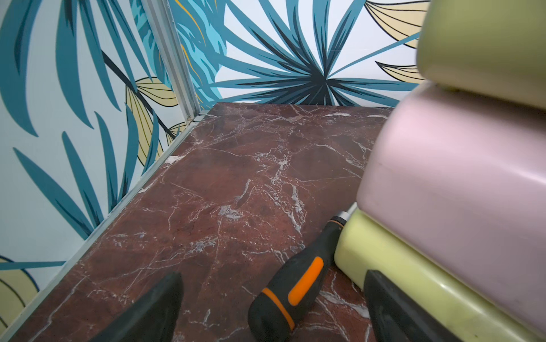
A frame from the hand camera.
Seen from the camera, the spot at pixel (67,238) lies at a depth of 25.0 cm.
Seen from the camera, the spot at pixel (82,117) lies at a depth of 25.9 cm.
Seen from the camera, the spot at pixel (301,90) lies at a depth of 42.1 cm.
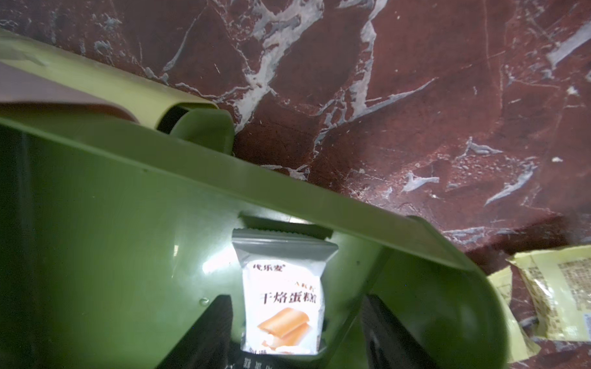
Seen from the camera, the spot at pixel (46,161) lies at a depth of 10.3 cm.
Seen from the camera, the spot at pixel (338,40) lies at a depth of 14.8 cm.
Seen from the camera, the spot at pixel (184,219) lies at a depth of 11.8 cm.
